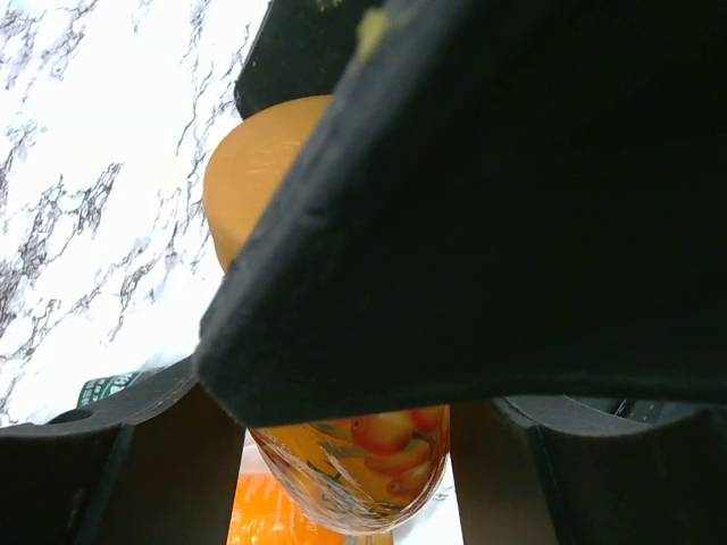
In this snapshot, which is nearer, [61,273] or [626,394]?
[626,394]

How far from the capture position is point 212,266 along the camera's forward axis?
1.104 feet

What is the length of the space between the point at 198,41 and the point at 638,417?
0.43 m

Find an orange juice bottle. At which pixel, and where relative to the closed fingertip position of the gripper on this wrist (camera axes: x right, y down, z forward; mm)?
(364,470), offset (6, 20, -59)

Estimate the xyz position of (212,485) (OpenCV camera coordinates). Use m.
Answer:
(-0.036, 0.049, 0.104)

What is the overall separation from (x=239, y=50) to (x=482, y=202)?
0.39 metres

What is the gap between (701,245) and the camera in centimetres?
3.4

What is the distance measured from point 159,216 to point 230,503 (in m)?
0.29

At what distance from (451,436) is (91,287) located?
0.33 m

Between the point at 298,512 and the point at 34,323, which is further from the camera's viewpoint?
the point at 34,323

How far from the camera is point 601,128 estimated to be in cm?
3.0

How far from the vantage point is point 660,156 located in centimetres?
3.1

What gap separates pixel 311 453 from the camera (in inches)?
3.71

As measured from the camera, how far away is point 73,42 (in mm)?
381

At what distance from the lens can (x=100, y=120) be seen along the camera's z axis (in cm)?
36.7

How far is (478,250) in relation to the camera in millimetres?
34

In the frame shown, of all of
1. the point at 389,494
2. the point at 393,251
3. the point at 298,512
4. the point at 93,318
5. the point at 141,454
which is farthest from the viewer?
the point at 93,318

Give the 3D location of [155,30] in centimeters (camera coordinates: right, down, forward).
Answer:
(-17.8, -20.9, 37.1)
